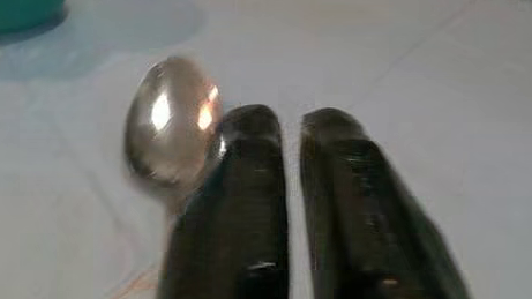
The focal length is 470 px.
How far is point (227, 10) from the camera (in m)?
0.31
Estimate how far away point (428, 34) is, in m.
0.29
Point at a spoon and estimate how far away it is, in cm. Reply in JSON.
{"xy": [173, 147], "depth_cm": 18.3}
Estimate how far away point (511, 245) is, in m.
0.16
